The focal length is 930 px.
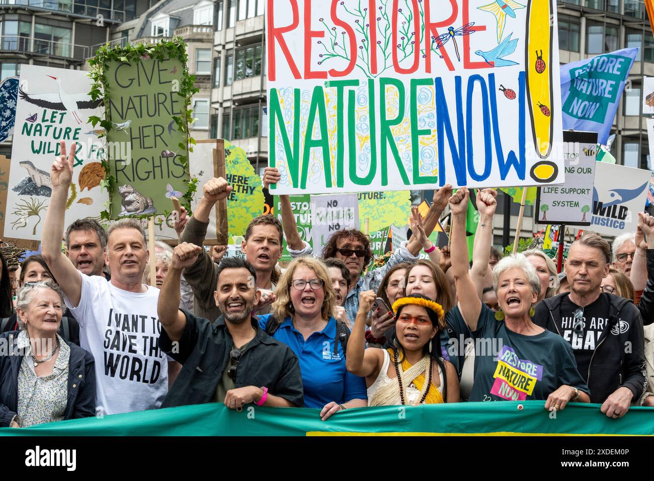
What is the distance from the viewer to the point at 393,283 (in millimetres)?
5836

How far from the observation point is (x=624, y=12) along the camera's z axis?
45.7 m

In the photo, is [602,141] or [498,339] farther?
[602,141]

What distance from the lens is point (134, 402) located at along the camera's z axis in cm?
517

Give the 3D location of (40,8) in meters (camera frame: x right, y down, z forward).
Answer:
(-17.54, -14.18, 57.22)

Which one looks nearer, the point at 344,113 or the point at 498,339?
the point at 498,339

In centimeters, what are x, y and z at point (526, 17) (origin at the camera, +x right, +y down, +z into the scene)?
(130, -145, 611)

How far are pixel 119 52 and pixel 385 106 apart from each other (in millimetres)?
1957

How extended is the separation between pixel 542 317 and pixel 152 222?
2.64 m

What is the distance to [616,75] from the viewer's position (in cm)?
1082

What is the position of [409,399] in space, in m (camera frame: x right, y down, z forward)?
(0.45, 0.87, 5.11)

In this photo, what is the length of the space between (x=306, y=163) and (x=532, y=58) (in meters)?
1.63

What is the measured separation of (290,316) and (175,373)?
0.74m

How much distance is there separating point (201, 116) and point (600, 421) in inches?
1752

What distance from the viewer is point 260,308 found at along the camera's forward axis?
580cm

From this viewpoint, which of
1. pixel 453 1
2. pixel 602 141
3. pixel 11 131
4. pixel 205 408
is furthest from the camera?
pixel 602 141

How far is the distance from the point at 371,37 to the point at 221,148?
2.41 metres

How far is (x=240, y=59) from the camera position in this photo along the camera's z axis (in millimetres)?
46375

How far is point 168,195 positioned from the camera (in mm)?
6426

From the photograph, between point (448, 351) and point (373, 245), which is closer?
point (448, 351)

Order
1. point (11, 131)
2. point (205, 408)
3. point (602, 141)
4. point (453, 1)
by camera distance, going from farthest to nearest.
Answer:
point (602, 141) > point (11, 131) > point (453, 1) > point (205, 408)

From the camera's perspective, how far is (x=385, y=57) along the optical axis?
635cm

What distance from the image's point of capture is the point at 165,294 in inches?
189
